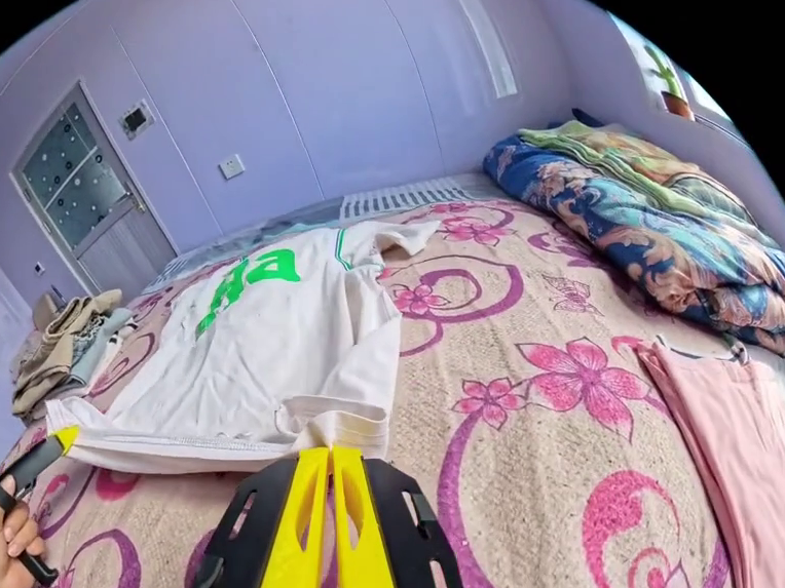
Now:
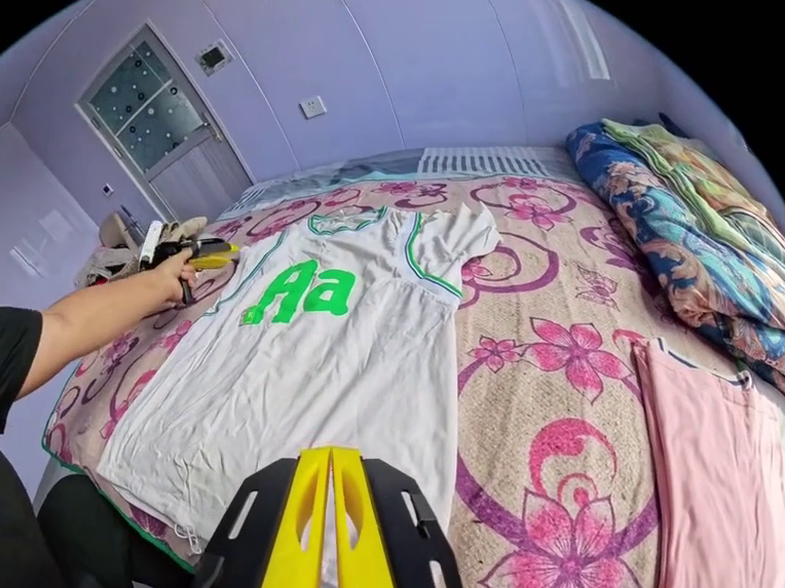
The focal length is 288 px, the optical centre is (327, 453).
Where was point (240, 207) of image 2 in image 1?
[164, 280]
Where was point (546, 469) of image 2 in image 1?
[608, 561]
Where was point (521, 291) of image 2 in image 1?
[491, 315]
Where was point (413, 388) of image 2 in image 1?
hidden
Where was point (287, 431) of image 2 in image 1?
hidden
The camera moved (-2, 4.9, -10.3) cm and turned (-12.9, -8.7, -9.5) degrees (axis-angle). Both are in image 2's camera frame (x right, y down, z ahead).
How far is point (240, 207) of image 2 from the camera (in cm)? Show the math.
In image 1: (164, 280)
Lens distortion: too large to triangulate
Depth ≈ 92.4 cm
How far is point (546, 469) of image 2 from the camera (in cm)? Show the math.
In image 1: (608, 561)
Lens distortion: too large to triangulate
Depth ≈ 19.9 cm
